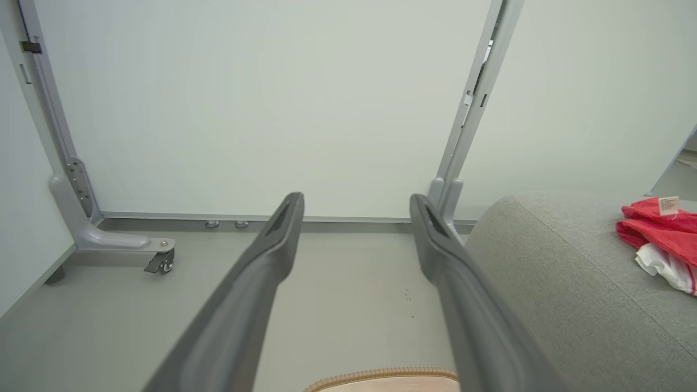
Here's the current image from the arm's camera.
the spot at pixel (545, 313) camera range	42.9 cm
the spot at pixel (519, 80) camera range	70.9 cm
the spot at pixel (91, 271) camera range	62.1 cm
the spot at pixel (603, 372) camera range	33.5 cm
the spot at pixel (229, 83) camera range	59.6 cm
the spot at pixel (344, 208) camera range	82.4 cm
